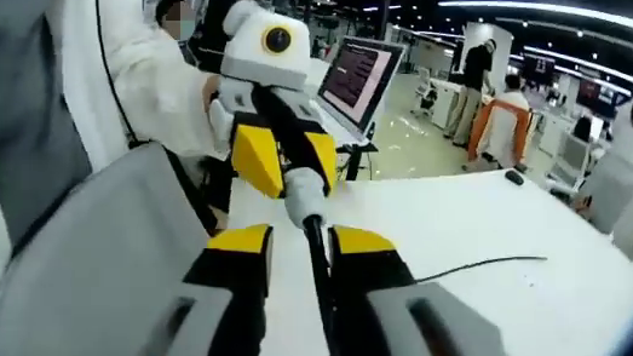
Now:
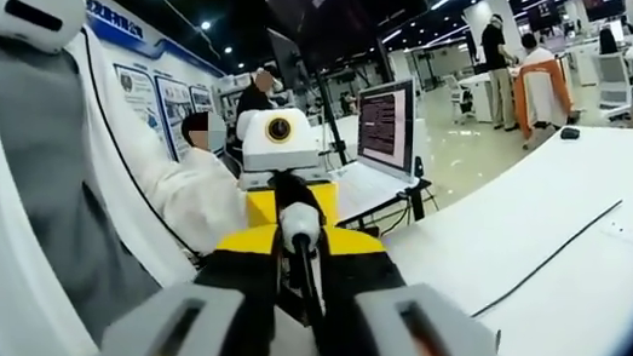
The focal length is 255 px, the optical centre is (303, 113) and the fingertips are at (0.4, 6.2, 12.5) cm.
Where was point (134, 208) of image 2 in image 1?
[89, 63]
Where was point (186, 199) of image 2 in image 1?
[146, 73]
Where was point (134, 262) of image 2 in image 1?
[68, 120]
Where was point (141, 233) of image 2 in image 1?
[86, 92]
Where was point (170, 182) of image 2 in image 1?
[136, 48]
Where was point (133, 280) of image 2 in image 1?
[61, 139]
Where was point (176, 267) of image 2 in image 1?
[110, 142]
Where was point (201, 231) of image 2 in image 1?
[149, 114]
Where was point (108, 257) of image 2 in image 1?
[42, 107]
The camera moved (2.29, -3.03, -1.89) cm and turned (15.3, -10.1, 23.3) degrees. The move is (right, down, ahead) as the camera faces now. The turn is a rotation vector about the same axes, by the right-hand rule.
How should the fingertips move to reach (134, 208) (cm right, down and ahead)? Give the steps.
Same point in image 1: (89, 63)
Lens distortion: too large to triangulate
Depth ≈ 24.6 cm
Right of the camera ≈ -20.5 cm
Down from the camera ≈ 11.6 cm
From the fingertips = (right, down, depth) − fingertips = (-20.5, 11.6, 24.6) − (0.4, 6.2, 12.5) = (-20.9, 5.4, 12.1) cm
Between the fingers? no
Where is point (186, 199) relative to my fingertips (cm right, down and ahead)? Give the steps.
Same point in image 1: (146, 73)
Lens distortion: too large to triangulate
Depth ≈ 29.5 cm
Right of the camera ≈ -15.1 cm
Down from the camera ≈ 11.2 cm
From the fingertips = (right, down, depth) − fingertips = (-15.1, 11.2, 29.5) − (0.4, 6.2, 12.5) = (-15.5, 5.0, 17.0) cm
Between the fingers? no
